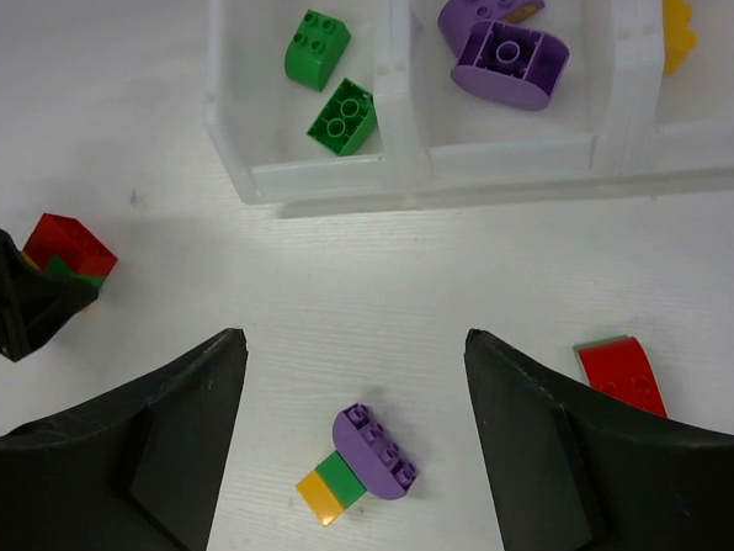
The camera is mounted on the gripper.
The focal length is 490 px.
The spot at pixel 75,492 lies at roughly 6 cm from the camera.
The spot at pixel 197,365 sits 11 cm from the camera.
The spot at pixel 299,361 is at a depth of 35 cm.
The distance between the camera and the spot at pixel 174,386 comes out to 10 cm.
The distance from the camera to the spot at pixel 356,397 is 34 cm.
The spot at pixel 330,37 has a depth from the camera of 34 cm.
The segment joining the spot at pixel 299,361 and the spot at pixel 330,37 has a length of 23 cm.
